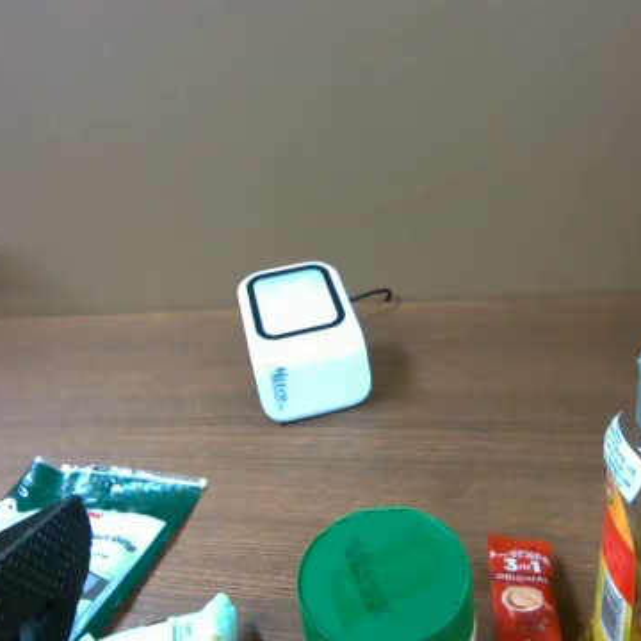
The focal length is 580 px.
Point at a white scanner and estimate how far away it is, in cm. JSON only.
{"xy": [296, 310], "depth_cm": 46.8}
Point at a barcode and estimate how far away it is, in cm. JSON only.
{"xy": [616, 615], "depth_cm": 22.2}
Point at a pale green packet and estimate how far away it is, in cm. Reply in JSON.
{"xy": [137, 501], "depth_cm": 38.4}
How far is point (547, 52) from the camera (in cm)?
51.3
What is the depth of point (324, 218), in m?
0.617
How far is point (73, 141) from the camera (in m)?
0.624
